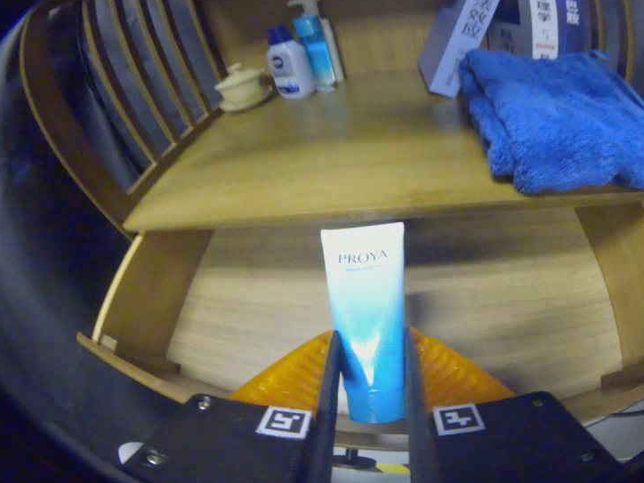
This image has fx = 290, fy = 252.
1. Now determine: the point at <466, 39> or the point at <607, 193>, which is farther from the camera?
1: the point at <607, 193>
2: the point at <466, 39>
2
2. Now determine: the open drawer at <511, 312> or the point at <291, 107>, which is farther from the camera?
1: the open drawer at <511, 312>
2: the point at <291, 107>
2
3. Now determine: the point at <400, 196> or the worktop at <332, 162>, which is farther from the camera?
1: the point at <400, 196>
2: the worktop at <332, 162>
2
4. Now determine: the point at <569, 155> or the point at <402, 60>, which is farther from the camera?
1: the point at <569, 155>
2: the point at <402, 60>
2
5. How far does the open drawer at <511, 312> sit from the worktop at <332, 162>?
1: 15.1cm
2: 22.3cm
2
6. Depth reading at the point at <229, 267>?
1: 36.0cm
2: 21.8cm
1
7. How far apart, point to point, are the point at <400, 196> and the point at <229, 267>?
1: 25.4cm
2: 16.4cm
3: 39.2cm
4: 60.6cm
1
